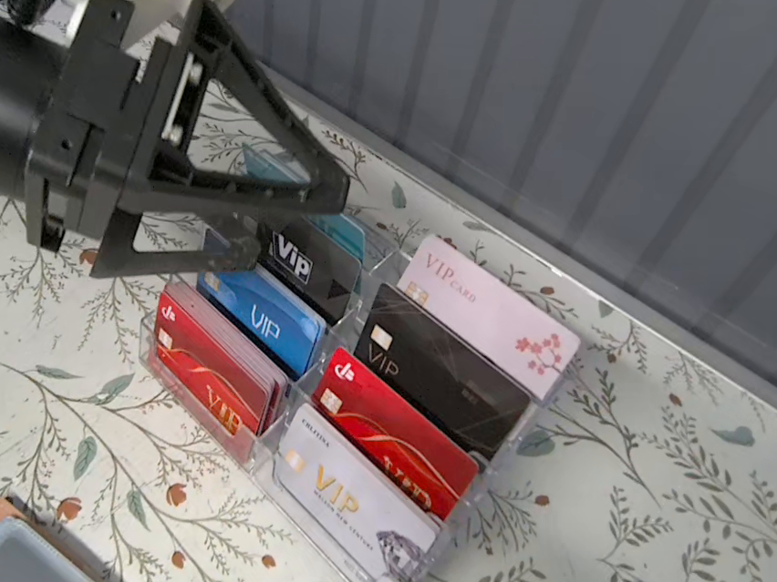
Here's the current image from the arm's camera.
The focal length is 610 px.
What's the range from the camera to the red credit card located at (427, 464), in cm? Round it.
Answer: About 29 cm
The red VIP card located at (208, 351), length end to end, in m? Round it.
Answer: About 0.09 m
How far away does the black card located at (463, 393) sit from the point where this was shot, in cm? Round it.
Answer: About 29 cm
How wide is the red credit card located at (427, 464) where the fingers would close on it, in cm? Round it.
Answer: About 3 cm
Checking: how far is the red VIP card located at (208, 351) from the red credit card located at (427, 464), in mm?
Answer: About 125 mm
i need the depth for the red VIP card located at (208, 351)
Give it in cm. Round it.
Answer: About 33 cm
